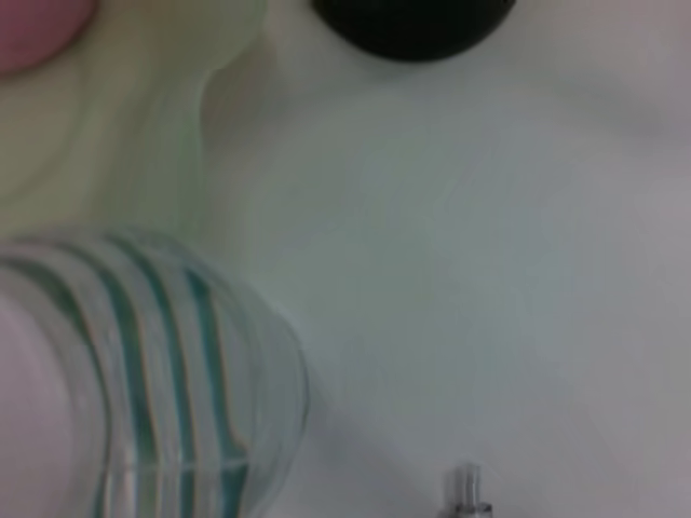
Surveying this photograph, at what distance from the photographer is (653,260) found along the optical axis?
0.726 ft

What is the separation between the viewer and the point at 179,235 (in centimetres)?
22.3

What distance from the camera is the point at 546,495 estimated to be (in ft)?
0.688

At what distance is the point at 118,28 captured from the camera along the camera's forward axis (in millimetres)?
228

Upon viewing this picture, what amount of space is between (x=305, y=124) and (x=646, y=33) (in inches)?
4.92

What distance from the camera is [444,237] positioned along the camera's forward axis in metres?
0.223

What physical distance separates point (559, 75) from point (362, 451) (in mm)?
146

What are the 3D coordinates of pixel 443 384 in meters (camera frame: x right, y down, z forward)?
(0.034, 0.040, 0.215)

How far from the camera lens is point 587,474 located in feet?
0.690

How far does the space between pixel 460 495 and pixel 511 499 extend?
0.63 inches

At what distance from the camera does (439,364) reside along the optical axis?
0.708 ft

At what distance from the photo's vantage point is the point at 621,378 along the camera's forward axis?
21.5 cm

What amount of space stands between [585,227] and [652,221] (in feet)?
0.074

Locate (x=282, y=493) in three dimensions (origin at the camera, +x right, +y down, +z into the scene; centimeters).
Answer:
(-1.8, 7.4, 21.1)

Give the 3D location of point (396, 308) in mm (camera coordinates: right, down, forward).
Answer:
(19, 15, 219)

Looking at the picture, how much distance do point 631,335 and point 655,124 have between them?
0.242ft

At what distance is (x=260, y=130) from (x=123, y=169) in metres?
0.049

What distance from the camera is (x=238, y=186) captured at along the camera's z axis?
0.741 ft
